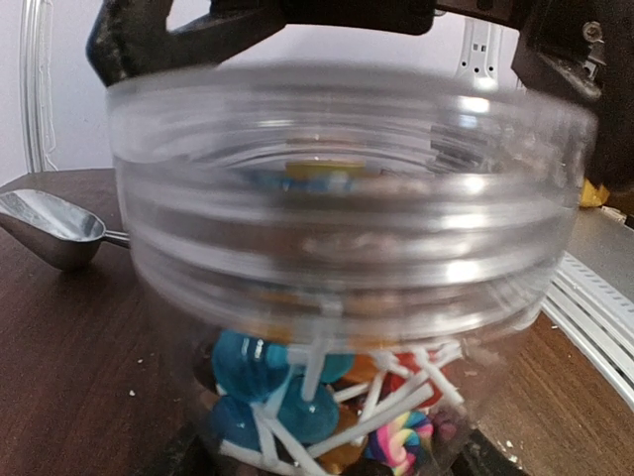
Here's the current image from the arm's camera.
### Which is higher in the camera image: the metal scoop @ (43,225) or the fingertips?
The metal scoop @ (43,225) is higher in the camera image.

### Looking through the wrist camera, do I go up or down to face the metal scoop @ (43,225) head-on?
In the wrist camera image, pointing straight at the metal scoop @ (43,225) requires the gripper to move up.

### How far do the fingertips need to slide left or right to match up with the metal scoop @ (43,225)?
The lateral shift required before the jaws line up with the metal scoop @ (43,225) is 0.208 m to the left.

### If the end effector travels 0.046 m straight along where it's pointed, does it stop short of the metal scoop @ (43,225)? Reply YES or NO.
YES

